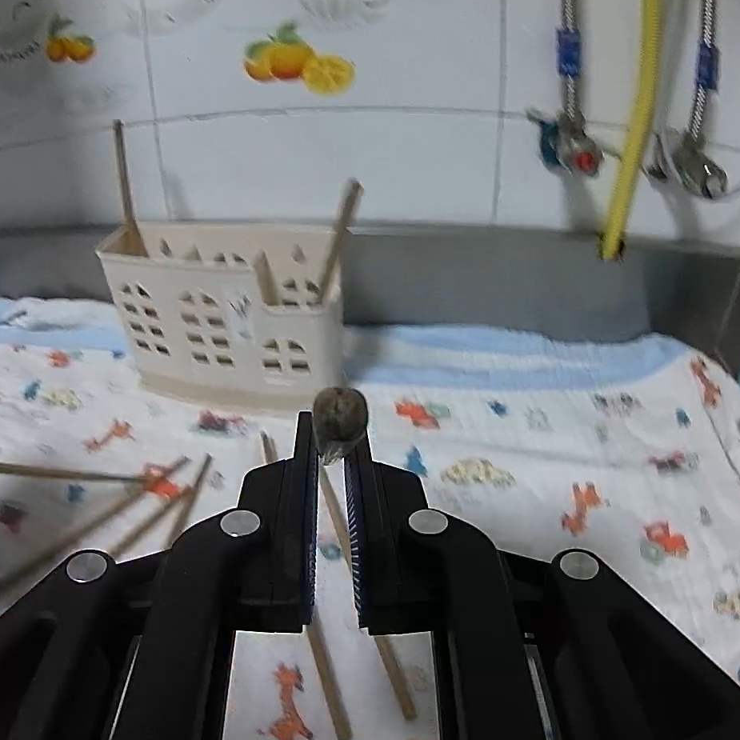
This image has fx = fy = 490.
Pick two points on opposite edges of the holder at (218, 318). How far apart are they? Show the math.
Actual size ≈ 15.5 cm
Opposite edges: (219, 224), (219, 406)
Size in pixels = 406 - 224 = 182 px
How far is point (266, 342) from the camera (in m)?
0.373
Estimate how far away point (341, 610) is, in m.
0.256
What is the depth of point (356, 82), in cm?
40.6
